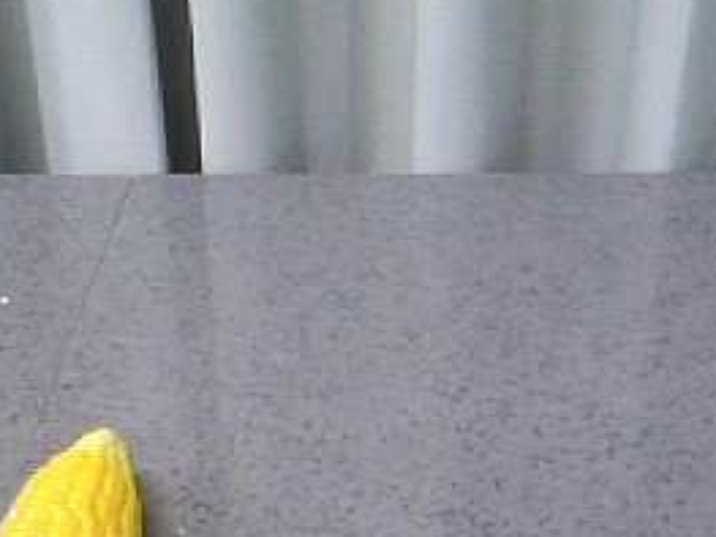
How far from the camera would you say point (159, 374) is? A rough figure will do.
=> Around 0.55m.
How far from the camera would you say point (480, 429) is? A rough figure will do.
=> Around 0.51m.
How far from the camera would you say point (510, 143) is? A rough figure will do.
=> Around 0.73m.
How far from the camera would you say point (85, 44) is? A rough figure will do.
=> Around 0.70m.
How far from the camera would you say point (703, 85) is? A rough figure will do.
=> Around 0.71m.
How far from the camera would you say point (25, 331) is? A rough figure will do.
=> Around 0.58m.
